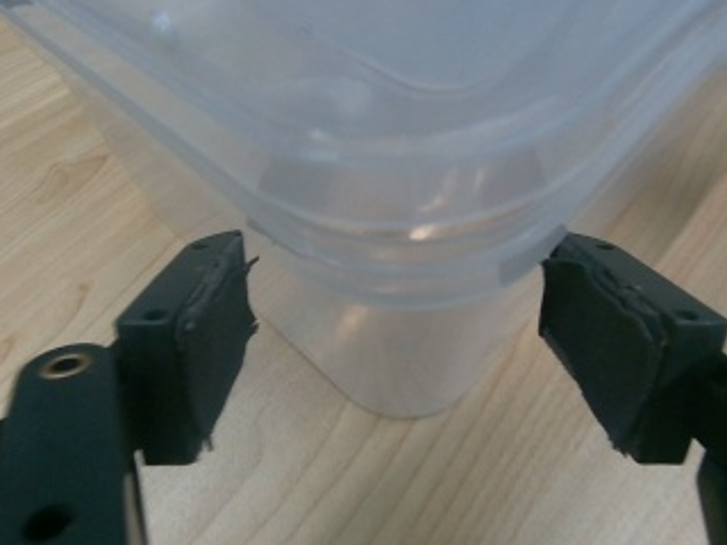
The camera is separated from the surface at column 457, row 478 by 6.1 in.
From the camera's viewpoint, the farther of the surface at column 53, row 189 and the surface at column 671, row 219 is the surface at column 53, row 189.
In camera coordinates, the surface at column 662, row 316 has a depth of 3.0 in.
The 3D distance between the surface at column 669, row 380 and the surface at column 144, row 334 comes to 3.1 in.
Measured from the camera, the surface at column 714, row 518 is 2.6 in away.
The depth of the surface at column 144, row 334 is 2.8 in.
